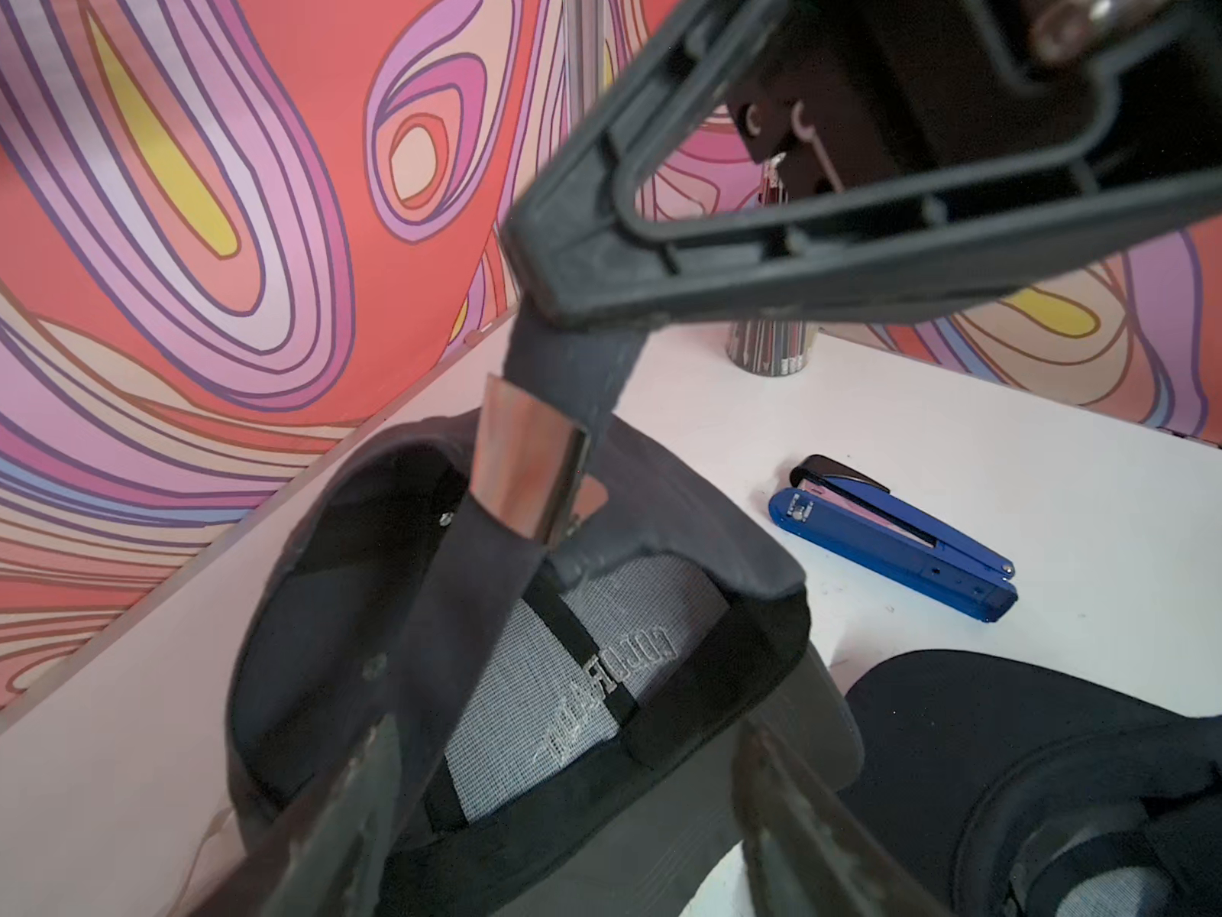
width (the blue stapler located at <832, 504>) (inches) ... 2.0
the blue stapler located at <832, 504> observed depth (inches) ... 14.9
